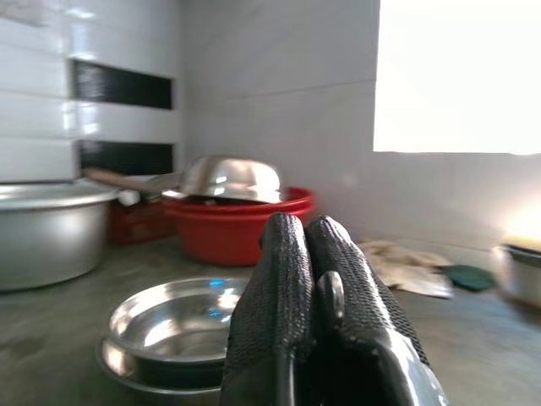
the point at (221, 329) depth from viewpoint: 0.334 m
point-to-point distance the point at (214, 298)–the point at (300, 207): 0.271 m
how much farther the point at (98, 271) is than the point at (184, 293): 0.191 m
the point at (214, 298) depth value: 0.348 m
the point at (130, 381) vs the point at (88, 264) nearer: the point at (130, 381)
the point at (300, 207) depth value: 0.581 m
